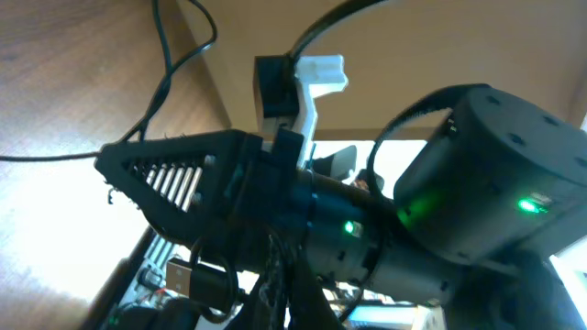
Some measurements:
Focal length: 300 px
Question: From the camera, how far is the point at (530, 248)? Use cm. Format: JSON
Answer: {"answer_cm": 13.5}

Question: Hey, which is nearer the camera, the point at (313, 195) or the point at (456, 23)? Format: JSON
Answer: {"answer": "point at (313, 195)"}

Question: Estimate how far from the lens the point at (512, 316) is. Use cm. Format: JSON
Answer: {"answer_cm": 14.6}

